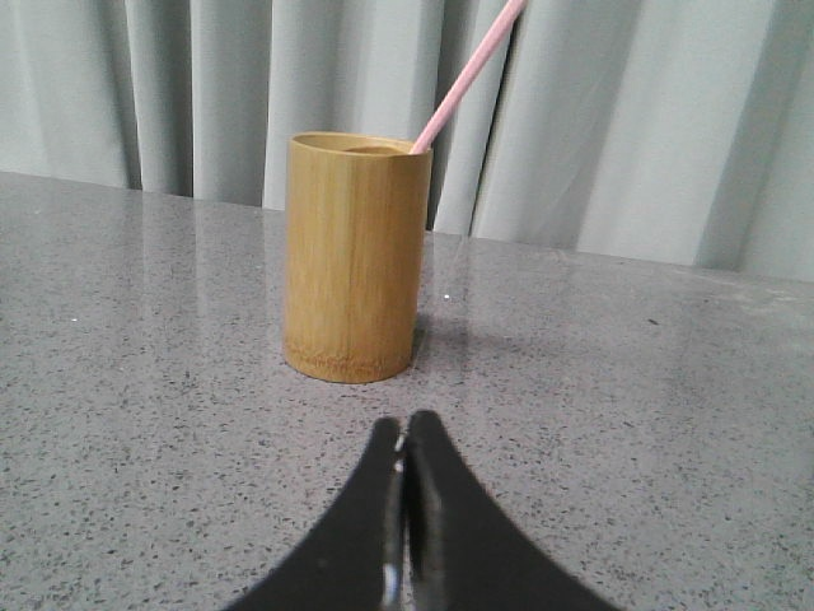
| longest side of the bamboo cylinder (meters) | 0.148 |
| camera range to the bamboo cylinder (meters) | 0.324 |
| the bamboo cylinder width estimate (meters) | 0.073 |
| the chopstick depth (meters) | 0.318 |
